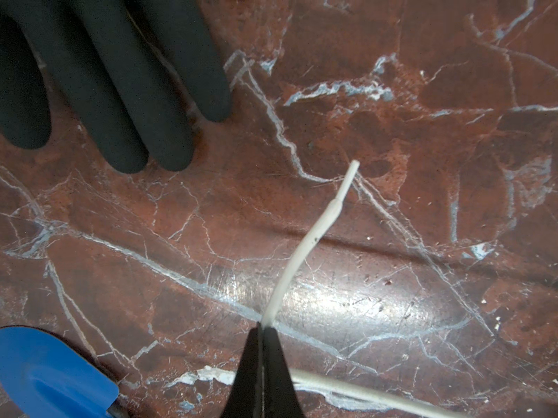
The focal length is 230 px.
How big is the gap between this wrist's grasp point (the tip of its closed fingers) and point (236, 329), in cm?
7.0

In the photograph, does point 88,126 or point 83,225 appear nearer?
point 88,126

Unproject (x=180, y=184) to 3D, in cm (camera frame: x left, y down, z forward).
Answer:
(5.8, -1.4, 13.3)

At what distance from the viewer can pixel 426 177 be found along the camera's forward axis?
13.6 cm

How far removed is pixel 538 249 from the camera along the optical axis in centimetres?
14.7

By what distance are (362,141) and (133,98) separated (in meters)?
0.114

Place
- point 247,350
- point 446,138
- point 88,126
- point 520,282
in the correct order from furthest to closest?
point 520,282 → point 446,138 → point 88,126 → point 247,350

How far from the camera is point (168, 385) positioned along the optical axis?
0.166m

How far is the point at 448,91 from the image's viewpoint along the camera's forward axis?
0.413ft

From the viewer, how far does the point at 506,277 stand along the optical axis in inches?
5.95

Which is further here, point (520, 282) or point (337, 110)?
point (520, 282)

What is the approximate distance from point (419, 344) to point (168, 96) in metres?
0.202

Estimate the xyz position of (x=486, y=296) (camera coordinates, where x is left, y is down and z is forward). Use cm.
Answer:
(-12.7, 5.0, 15.4)

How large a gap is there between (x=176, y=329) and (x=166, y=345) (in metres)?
0.015

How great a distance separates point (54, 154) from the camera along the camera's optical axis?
0.126 metres

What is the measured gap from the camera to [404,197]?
5.44 inches

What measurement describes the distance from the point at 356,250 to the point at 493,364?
122 millimetres

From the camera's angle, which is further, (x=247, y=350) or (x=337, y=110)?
(x=337, y=110)

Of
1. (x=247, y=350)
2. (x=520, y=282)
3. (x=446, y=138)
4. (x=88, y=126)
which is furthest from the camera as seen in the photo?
(x=520, y=282)

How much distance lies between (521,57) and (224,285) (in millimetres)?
193

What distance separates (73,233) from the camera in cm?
13.8

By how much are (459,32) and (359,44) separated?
48mm

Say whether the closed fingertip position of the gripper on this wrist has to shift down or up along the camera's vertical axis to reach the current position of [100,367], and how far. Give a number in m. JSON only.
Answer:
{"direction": "down", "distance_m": 0.057}

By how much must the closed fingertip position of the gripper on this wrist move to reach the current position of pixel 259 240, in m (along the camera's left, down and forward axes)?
(0.005, -0.033, 0.048)

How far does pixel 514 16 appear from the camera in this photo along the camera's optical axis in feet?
0.391

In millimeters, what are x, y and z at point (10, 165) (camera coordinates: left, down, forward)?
(158, -24, 127)

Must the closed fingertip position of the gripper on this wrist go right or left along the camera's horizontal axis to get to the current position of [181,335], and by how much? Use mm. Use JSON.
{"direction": "left", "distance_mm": 59}
